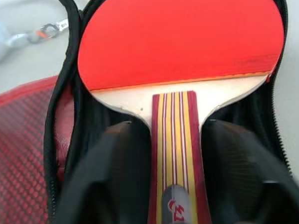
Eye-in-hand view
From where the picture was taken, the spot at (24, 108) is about 13.8 centimetres away.
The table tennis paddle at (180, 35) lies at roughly 12.8 centimetres from the camera.
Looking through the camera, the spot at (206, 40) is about 12.1 centimetres away.
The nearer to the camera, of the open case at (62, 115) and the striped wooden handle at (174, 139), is the striped wooden handle.
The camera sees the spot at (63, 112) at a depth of 13.1 centimetres.
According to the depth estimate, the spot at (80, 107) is 13.0 centimetres from the camera.
